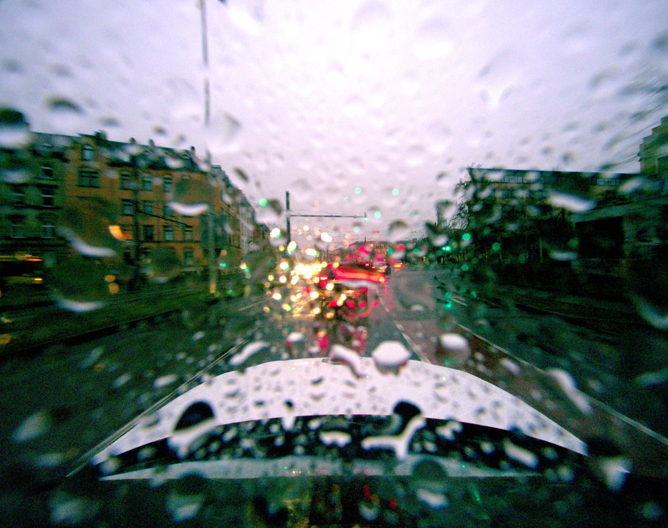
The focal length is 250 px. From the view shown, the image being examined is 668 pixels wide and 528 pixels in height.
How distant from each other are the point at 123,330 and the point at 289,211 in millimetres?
18033

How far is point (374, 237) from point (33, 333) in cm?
787

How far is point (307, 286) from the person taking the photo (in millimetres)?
7846

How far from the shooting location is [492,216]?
19063mm

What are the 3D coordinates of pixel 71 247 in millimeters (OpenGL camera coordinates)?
(-33266, 1844, -31130)

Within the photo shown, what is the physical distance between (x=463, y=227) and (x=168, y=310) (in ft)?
80.8

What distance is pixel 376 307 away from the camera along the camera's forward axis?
25.1ft

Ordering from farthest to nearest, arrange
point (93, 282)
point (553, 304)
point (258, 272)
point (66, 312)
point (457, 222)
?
1. point (258, 272)
2. point (93, 282)
3. point (457, 222)
4. point (553, 304)
5. point (66, 312)

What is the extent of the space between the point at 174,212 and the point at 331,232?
1413 inches

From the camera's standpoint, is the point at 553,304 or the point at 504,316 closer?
the point at 504,316

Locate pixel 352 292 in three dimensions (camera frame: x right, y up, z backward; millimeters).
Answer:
(425, -909, -7694)

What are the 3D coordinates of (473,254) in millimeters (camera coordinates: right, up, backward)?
(11481, 711, -21329)

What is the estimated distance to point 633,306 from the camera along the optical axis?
717 cm

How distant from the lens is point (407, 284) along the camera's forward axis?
17485 mm

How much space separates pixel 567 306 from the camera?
7.51m

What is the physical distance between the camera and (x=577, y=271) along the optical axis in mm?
10045

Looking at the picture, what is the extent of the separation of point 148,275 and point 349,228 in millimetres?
37362

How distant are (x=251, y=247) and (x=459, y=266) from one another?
189 feet

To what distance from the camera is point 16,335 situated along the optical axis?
4727mm

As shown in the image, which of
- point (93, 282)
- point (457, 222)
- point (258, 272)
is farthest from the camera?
point (258, 272)

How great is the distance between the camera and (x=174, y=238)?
34.9m

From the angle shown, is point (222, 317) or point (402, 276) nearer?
point (222, 317)

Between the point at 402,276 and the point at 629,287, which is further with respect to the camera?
the point at 402,276
